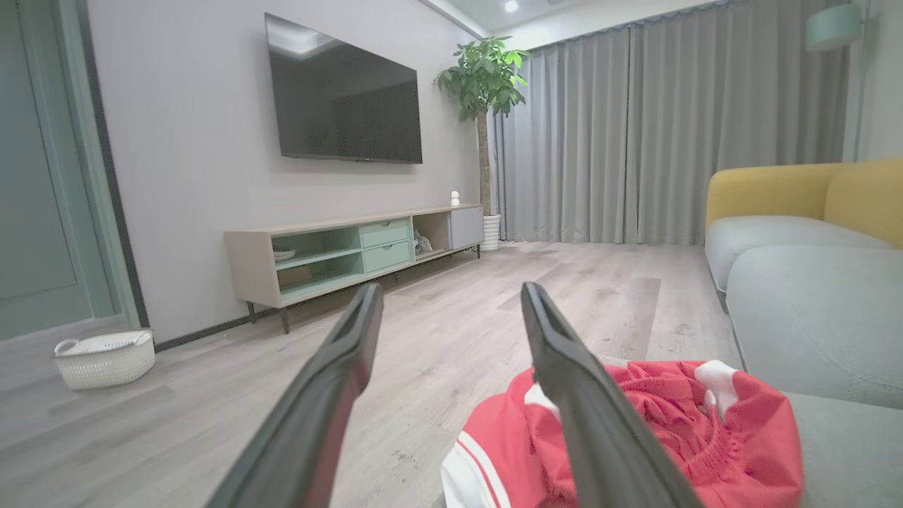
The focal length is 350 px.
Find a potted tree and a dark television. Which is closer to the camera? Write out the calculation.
Potted tree: at (485, 77), depth: about 306.6 cm
Dark television: at (346, 98), depth: about 217.0 cm
Compare the depths: 217.0 < 306.6
Answer: dark television
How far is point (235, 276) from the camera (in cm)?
178.8
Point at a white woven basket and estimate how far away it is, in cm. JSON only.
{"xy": [105, 359], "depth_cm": 123.1}
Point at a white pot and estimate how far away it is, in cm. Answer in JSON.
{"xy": [489, 232], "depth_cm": 349.2}
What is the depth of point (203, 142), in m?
1.633
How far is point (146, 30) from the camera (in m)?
1.403
